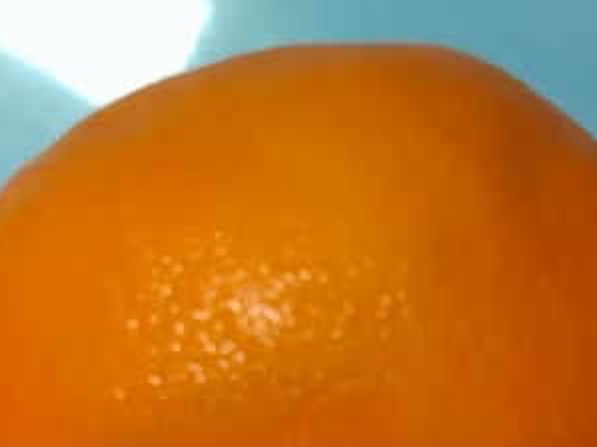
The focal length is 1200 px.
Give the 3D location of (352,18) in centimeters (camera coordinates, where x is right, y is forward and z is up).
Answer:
(0.8, 16.6, 2.8)

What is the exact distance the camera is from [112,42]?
0.17 m

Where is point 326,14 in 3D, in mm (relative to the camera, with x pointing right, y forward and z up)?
(4, 166, 29)

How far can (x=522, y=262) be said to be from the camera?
8.8cm

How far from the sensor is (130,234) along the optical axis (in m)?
0.09

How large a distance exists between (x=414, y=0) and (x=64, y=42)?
5.0 centimetres

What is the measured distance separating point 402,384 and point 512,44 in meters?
0.09

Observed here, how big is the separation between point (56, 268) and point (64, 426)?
0.038 ft

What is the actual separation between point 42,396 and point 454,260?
0.101 feet

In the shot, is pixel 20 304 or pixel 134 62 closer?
pixel 20 304

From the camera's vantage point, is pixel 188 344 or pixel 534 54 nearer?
pixel 188 344

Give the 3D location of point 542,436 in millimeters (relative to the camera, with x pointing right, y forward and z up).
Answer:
(17, 84, -14)

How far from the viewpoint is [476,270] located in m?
0.09

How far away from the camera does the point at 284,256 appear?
85 millimetres

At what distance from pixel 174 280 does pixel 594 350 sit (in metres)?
0.03

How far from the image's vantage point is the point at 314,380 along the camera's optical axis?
0.275 ft

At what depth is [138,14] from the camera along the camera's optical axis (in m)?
0.17

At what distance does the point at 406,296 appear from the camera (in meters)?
0.09

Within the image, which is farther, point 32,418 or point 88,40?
point 88,40

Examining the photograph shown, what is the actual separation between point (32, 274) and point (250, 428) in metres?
0.02

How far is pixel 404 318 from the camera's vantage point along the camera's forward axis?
85 millimetres
